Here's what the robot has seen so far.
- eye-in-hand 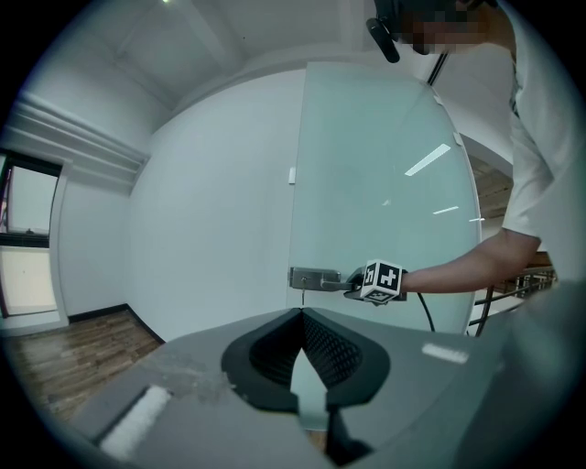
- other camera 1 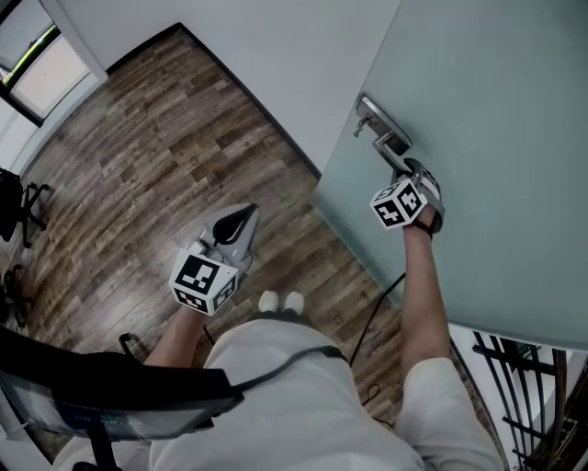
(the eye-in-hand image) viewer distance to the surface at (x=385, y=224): 48.0 cm
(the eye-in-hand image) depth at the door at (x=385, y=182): 47.5 cm
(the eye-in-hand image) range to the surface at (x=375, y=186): 48.1 cm
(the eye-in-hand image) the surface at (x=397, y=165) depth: 46.4 cm
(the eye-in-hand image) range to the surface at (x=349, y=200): 49.5 cm
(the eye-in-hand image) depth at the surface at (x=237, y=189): 57.8 cm
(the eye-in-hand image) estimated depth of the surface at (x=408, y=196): 46.2 cm
